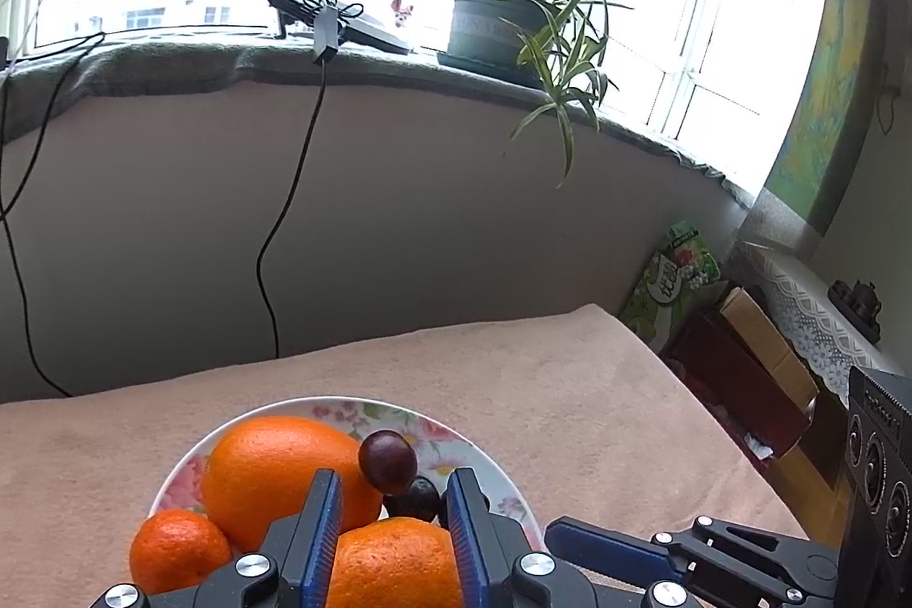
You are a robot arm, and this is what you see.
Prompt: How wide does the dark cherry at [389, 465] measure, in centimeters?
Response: 2.0 centimeters wide.

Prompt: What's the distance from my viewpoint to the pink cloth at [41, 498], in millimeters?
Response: About 175 millimeters from the camera.

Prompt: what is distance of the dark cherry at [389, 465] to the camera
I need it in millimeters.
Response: Approximately 157 millimeters.

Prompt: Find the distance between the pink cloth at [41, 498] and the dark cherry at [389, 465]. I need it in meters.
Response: 0.192 meters

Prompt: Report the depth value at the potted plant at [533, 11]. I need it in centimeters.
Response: About 31.9 centimeters.

